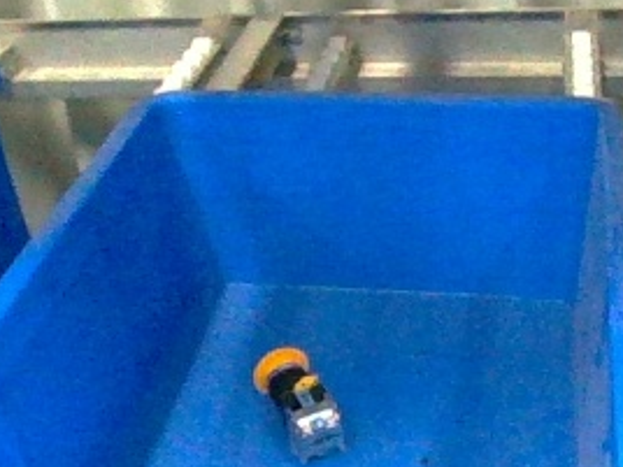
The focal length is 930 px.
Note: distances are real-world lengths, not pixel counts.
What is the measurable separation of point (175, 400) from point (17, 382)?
0.170 metres

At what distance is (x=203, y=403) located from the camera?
649mm

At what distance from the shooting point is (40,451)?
510 mm

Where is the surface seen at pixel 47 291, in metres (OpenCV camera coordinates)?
(-0.149, 0.034, 0.536)

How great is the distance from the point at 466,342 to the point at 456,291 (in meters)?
0.063

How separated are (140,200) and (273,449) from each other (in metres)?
0.198

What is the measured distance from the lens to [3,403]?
48.3cm

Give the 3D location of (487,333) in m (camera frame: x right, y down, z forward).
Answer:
(0.132, 0.076, 0.689)

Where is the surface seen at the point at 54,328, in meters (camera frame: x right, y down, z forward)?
(-0.147, 0.056, 0.540)

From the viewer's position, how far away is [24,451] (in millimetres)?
495

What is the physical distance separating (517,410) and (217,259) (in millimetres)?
279

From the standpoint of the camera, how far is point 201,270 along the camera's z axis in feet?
2.433

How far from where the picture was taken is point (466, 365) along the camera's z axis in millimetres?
660

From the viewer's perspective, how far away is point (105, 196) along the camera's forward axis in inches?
24.44

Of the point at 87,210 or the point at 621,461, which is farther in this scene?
the point at 87,210

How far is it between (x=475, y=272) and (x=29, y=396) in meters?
0.363

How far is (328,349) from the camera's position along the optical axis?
0.691 metres

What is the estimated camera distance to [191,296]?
71.9 cm

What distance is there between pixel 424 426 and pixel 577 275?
185 millimetres
